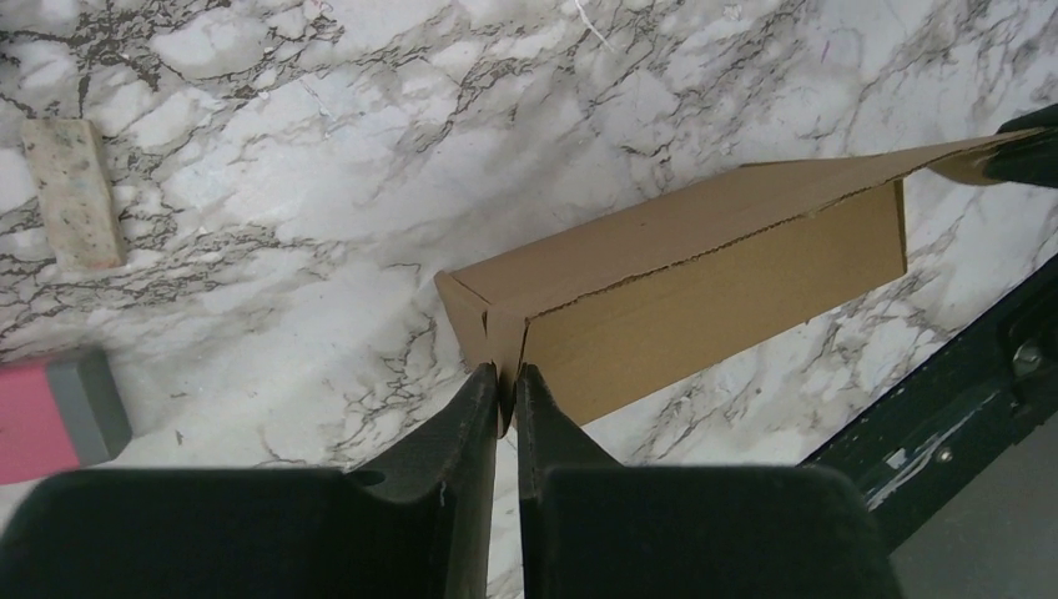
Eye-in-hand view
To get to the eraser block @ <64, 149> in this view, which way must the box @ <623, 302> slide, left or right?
left
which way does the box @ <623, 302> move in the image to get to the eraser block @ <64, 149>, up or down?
up
